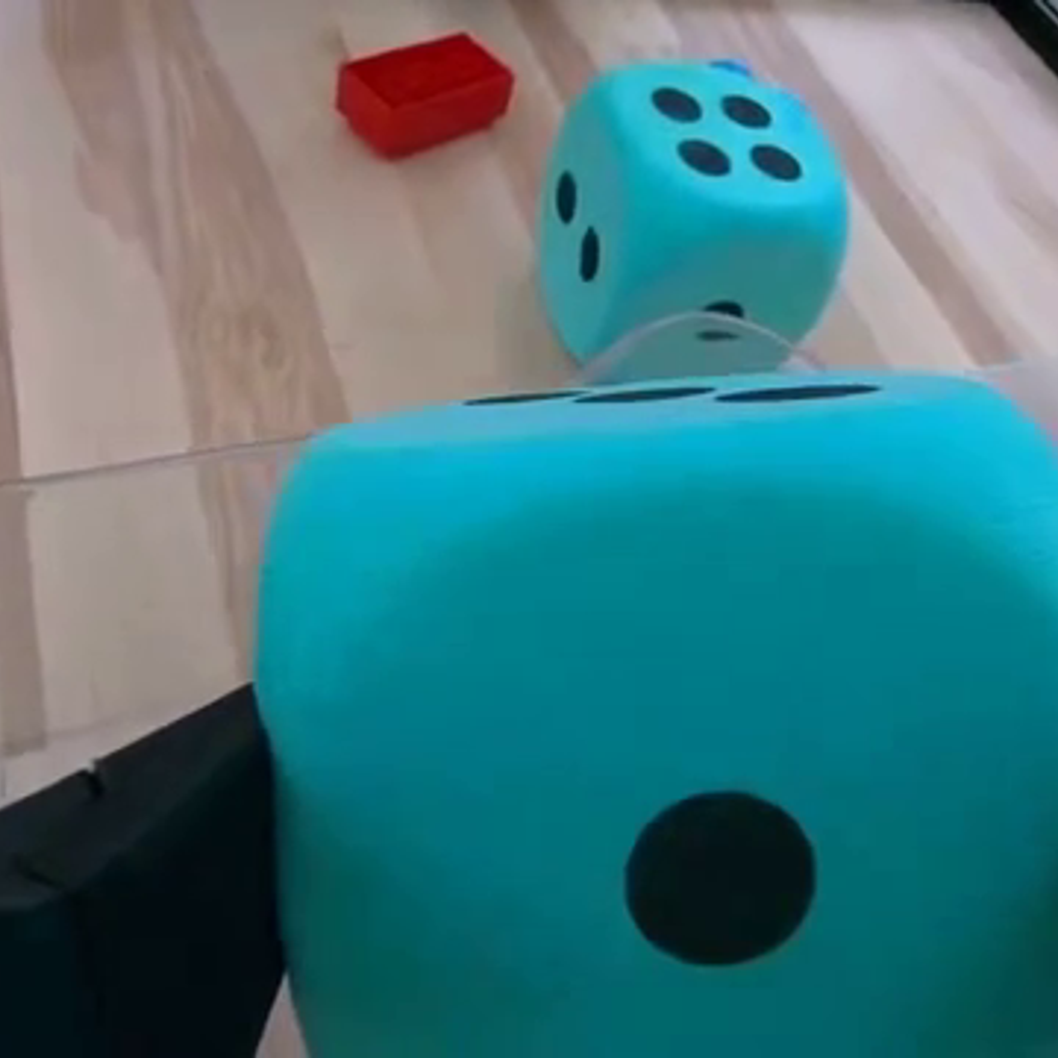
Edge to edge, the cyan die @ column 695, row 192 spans four inches.
